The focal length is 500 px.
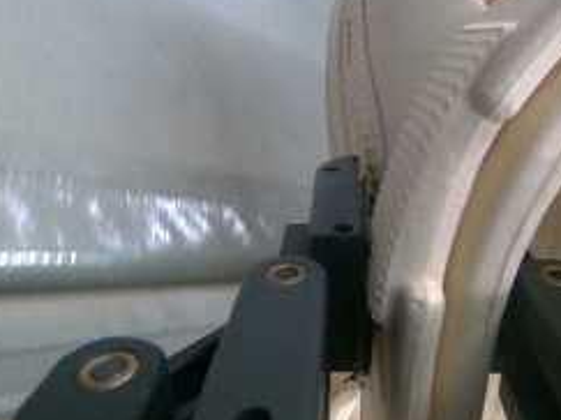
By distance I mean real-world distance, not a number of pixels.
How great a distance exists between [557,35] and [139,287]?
0.996ft

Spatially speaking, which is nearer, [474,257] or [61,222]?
[474,257]

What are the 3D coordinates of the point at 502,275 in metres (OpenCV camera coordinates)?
(0.032, 0.010, 0.068)

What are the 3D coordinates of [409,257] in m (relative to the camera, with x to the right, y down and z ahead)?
(0.019, 0.007, 0.070)

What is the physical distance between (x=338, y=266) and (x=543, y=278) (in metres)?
0.032

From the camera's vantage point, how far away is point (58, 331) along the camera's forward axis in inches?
11.33

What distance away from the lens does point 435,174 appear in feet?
0.217

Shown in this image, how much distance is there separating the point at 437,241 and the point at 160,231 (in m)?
0.297

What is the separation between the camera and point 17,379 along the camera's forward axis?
26.7cm

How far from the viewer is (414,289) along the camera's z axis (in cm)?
7.0

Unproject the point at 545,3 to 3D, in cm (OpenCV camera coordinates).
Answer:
(3.4, -2.7, 5.9)

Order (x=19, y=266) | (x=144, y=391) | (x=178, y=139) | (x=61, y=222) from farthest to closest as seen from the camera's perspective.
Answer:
(x=178, y=139), (x=61, y=222), (x=19, y=266), (x=144, y=391)

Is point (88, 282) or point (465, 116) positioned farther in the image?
point (88, 282)

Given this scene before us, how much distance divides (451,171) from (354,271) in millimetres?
25

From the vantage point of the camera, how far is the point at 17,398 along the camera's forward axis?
264mm

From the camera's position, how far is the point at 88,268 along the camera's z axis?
0.308 m

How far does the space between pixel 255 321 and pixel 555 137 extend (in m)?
0.047

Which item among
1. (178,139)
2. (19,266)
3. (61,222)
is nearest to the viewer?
(19,266)

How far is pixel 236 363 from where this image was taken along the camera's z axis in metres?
0.060

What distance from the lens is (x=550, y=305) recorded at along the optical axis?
0.063 m

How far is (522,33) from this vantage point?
60 millimetres

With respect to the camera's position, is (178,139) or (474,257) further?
(178,139)
